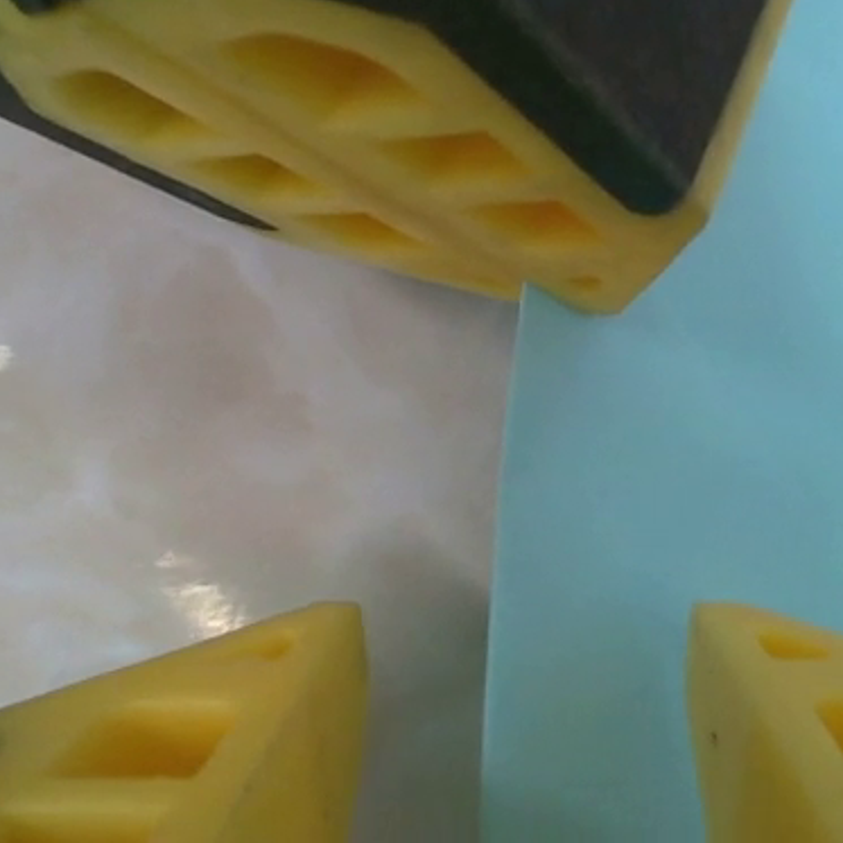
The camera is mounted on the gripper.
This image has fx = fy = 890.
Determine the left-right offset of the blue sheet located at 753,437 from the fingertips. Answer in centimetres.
Right 3.4 cm.
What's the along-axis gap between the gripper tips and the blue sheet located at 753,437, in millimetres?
~45 mm.
